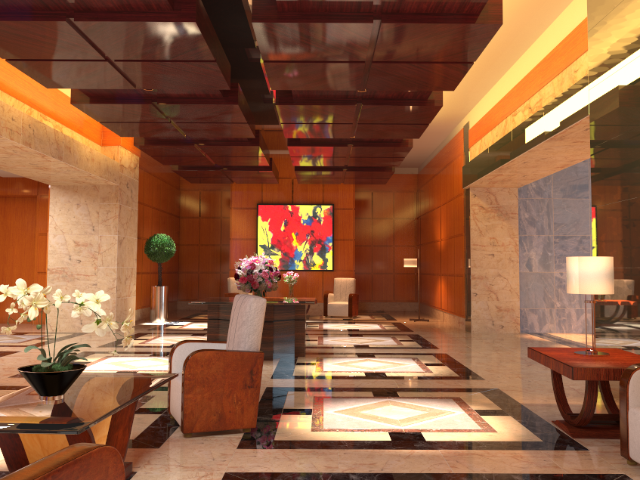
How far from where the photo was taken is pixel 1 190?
1399 cm

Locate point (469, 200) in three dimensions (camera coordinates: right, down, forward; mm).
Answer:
(2830, -744, 12626)

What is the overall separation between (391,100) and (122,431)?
5952mm

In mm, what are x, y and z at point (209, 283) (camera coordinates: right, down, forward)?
(-3196, 1267, 19465)

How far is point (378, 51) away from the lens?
6443 millimetres

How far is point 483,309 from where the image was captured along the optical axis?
12526 mm

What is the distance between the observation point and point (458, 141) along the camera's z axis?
13658 millimetres

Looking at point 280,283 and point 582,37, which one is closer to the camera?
point 582,37

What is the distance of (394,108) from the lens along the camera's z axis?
28.7 ft

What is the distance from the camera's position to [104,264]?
12.6 metres

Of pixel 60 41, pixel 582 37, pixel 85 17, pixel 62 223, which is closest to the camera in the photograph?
pixel 85 17

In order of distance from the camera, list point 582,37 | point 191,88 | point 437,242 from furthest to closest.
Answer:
point 437,242 → point 191,88 → point 582,37

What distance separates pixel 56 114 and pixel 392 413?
7.68 meters

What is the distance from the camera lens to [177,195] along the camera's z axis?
19264mm

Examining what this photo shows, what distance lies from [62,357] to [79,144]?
25.3 feet

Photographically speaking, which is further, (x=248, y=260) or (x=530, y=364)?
(x=248, y=260)

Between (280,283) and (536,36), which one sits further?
(280,283)

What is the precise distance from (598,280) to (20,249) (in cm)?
1259

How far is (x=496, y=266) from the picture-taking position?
12559mm

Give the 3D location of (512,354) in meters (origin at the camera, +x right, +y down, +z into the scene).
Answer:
(2.67, 1.59, 9.31)

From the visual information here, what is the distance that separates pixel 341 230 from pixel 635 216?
11787mm

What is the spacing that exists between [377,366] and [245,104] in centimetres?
408

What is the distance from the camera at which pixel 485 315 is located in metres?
12.5
